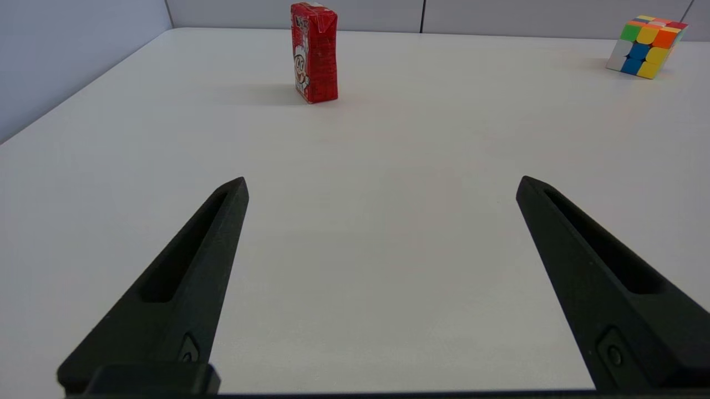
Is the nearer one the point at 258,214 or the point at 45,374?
the point at 45,374

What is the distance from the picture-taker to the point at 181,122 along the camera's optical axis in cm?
34.2

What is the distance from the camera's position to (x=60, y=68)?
372 mm

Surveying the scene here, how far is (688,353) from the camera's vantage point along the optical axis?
63mm

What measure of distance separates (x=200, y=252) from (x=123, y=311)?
0.79 inches

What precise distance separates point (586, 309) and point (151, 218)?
0.253 metres

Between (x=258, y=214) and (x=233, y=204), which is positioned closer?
(x=233, y=204)

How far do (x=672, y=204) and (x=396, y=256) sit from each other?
21.9 centimetres

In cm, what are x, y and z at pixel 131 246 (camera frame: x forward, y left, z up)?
(22.4, 14.5, -2.6)

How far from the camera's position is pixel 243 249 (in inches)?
8.83

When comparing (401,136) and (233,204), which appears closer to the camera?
(233,204)

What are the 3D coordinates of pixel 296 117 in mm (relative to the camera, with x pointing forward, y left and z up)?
(355, 63, 87)

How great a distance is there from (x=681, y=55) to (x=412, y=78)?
1.411ft

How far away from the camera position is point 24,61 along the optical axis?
0.335m

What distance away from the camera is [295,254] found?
222mm

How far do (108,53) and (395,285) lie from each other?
1.538 ft

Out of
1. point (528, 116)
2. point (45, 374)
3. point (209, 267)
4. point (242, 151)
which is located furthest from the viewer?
point (528, 116)

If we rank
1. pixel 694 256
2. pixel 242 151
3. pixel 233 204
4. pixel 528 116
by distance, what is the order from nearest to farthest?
1. pixel 233 204
2. pixel 694 256
3. pixel 242 151
4. pixel 528 116

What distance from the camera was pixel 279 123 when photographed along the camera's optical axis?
13.55 inches

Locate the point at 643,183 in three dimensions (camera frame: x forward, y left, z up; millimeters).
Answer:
(286, -228, 17)

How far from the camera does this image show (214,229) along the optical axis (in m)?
0.093

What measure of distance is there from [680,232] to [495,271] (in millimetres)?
144

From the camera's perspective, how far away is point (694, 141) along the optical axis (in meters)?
0.339
